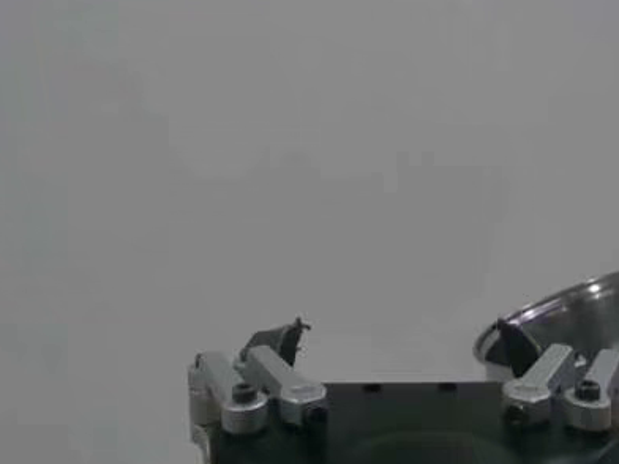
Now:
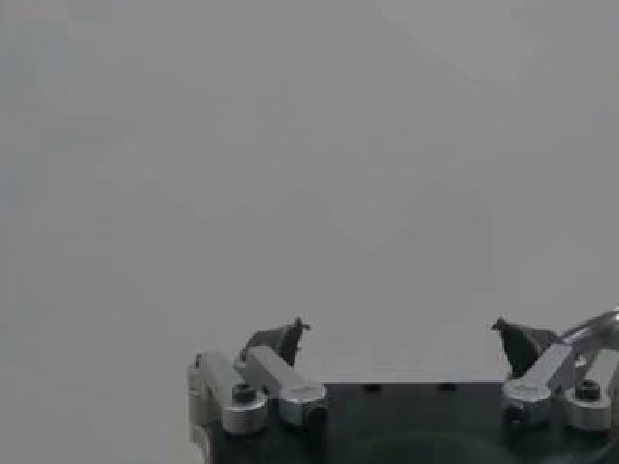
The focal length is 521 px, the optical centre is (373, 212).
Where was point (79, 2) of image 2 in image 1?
out of view
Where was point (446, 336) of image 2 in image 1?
[422, 306]
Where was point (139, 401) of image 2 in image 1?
[113, 359]
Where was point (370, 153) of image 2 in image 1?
[354, 120]
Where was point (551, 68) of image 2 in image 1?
[541, 42]
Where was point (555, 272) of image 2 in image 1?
[533, 246]
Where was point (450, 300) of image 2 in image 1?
[429, 270]
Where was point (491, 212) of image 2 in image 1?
[473, 184]
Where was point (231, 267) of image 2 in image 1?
[209, 229]
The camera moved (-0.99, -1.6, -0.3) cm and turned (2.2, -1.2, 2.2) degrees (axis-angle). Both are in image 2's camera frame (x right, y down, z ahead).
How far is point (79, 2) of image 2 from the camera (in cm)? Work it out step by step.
Match in image 1: out of view, so can't triangulate
Estimated depth: about 66.3 cm
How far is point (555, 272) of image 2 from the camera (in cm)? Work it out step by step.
Match in image 1: (533, 246)
Lens distortion: small
Without the rotation = (533, 246) rotated by (-2.2, 1.2, -2.2) degrees = (547, 260)
Disparity in y = 260 - 272 = -12 px
Pixels from centre = 260 - 212 = 48 px
Depth = (focal length * move down - pixels from centre * move ahead) / disparity = (521 * (-1.6) - 48 * (-0.3)) / (-12) = (-833.6 - (-14.4)) / (-12) = -819.2 / (-12) = 68.3 cm
